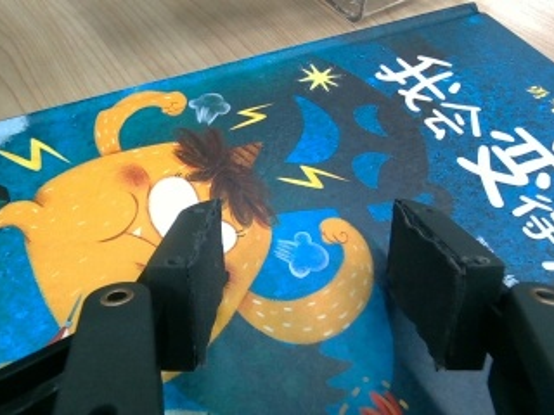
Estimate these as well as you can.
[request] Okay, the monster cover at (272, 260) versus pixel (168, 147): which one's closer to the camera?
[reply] That would be the monster cover at (272, 260).
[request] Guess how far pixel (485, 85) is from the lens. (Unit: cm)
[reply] 15.4 cm.
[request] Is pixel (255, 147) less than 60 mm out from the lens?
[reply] No.
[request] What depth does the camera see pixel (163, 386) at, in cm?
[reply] I'd estimate 9.1 cm.
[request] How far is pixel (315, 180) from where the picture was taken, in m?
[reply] Roughly 0.127 m.
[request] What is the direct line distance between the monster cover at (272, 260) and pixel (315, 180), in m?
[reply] Around 0.033 m.
